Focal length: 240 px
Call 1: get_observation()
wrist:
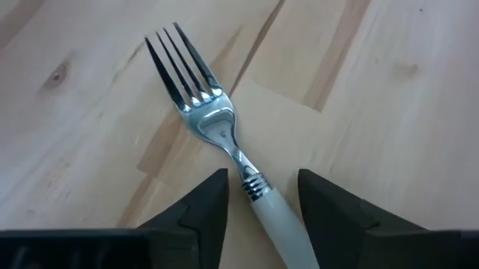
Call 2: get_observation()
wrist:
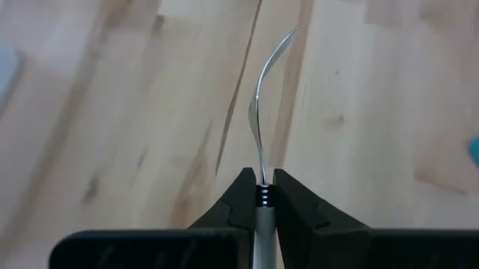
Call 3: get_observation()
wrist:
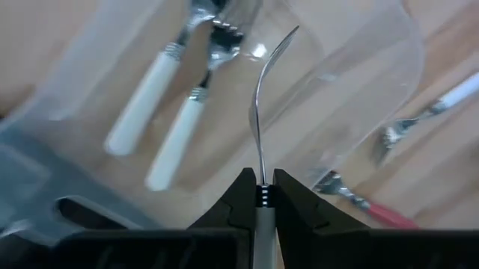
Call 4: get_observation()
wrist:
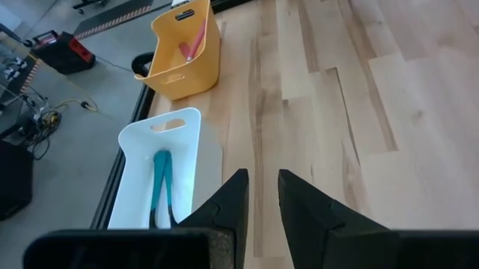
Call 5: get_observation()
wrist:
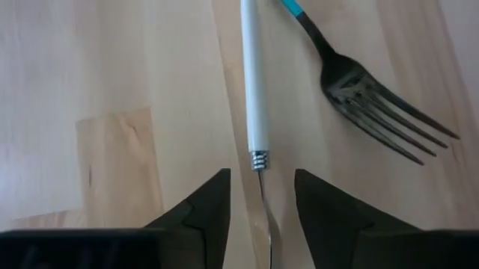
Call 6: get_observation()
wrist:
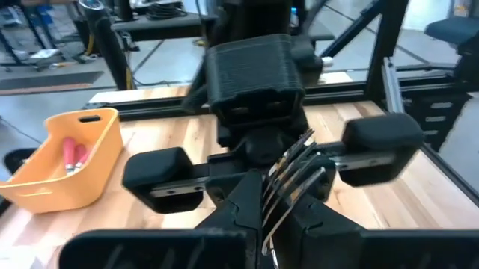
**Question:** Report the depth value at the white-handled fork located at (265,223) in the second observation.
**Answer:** 3 inches

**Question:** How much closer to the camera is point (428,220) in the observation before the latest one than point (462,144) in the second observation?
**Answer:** 2 inches

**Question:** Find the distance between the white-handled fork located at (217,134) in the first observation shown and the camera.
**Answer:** 4 inches

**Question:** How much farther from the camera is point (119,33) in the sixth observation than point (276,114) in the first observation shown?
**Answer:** 31 inches

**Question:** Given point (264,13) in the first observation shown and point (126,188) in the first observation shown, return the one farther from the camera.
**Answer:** point (264,13) in the first observation shown

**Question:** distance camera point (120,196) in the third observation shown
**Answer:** 8 inches

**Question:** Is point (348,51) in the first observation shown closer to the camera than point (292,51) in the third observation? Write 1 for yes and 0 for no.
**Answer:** 1

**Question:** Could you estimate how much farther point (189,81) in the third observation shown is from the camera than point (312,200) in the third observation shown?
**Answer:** 4 inches

